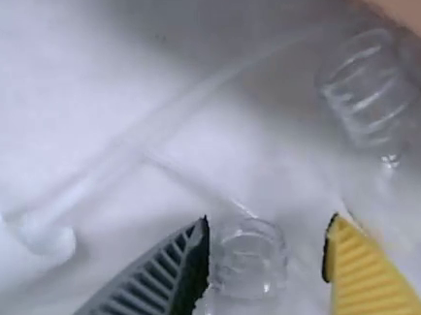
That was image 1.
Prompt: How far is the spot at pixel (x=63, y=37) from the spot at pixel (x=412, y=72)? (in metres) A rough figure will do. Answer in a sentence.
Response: The real-world distance between the spot at pixel (x=63, y=37) and the spot at pixel (x=412, y=72) is approximately 0.09 metres.

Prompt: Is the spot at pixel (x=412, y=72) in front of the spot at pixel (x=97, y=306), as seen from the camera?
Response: No

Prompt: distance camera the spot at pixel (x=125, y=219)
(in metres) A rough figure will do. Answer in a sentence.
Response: Looking through the camera, the spot at pixel (x=125, y=219) is about 0.14 metres away.

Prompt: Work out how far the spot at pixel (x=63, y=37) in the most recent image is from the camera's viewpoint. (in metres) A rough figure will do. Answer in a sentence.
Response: The z-distance from the camera to the spot at pixel (x=63, y=37) in the most recent image is 0.11 metres.

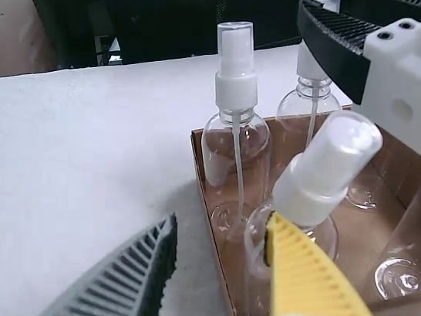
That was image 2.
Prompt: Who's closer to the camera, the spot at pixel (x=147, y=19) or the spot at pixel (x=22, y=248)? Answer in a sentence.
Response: Comparing the spot at pixel (x=147, y=19) with the spot at pixel (x=22, y=248), the nearer to the camera is the spot at pixel (x=22, y=248).

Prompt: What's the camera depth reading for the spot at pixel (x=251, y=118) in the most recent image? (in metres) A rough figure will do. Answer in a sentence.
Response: Seen from the camera, the spot at pixel (x=251, y=118) in the most recent image lies at a depth of 0.20 metres.

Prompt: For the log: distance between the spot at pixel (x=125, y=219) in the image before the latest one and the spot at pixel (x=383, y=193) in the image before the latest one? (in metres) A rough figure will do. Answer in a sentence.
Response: The vector from the spot at pixel (x=125, y=219) in the image before the latest one to the spot at pixel (x=383, y=193) in the image before the latest one has a length of 0.08 metres.

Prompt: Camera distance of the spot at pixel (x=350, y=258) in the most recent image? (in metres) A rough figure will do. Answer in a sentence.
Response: The spot at pixel (x=350, y=258) in the most recent image has a depth from the camera of 0.25 metres.

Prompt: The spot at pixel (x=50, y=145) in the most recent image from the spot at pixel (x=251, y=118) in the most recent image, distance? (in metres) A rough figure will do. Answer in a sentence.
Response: As the crow flies, the spot at pixel (x=50, y=145) in the most recent image to the spot at pixel (x=251, y=118) in the most recent image is 0.25 metres.

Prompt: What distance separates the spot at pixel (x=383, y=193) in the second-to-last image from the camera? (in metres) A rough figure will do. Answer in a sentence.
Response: The camera sees the spot at pixel (x=383, y=193) in the second-to-last image at a depth of 0.13 metres.

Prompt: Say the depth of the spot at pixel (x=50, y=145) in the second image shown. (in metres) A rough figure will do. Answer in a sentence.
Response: The spot at pixel (x=50, y=145) in the second image shown appears at a camera distance of 0.36 metres.

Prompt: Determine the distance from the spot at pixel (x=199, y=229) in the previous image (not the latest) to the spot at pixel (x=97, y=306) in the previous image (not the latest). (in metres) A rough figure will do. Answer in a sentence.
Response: The vector from the spot at pixel (x=199, y=229) in the previous image (not the latest) to the spot at pixel (x=97, y=306) in the previous image (not the latest) has a length of 0.04 metres.

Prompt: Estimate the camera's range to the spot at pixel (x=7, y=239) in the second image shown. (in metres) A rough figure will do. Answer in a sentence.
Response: Measured from the camera, the spot at pixel (x=7, y=239) in the second image shown is 0.28 metres away.

